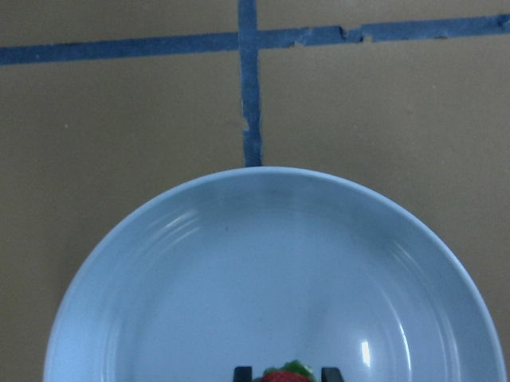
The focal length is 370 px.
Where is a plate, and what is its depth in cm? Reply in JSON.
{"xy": [260, 267], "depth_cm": 18.2}
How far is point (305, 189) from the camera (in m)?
0.166
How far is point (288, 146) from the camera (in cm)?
18.6
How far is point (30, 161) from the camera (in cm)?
19.3
